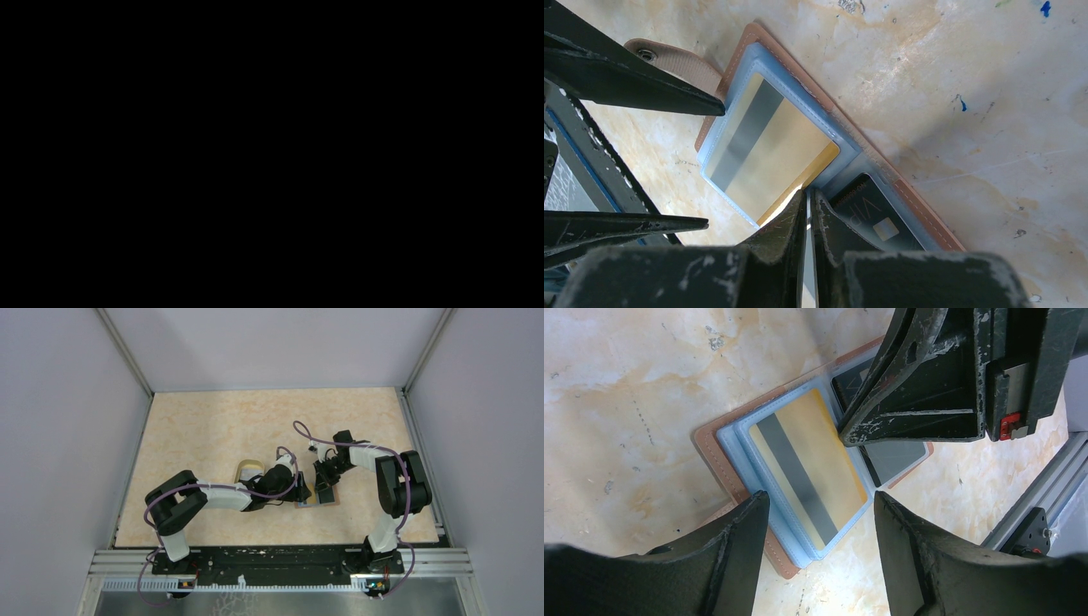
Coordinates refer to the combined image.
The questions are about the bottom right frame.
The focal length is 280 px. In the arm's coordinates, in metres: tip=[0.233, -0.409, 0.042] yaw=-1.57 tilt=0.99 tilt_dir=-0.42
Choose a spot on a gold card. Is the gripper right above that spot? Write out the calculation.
Gold card: at (807, 471)
Spot straight below the gripper: (805, 495)
Offset right in the image ≈ 0.000 m
Offset up in the image ≈ 0.013 m
Image right, in the arm's axes = (cos(yaw), sin(yaw)) = (cos(-1.57), sin(-1.57)) = (0.001, -1.000)
Image up, in the arm's axes = (-sin(yaw), cos(yaw)) = (1.000, 0.001)
Move = offset right × image right + offset up × image up = 0.000 × (0.001, -1.000) + 0.013 × (1.000, 0.001) = (0.013, 0.000) m
New position = tip + move = (0.233, -0.409) + (0.013, 0.000) = (0.246, -0.409) m
Length of the move = √(0.013² + 0.000²) = 0.013 m
Lined up (within 0.02 m)? 0.013 < 0.02, so yes
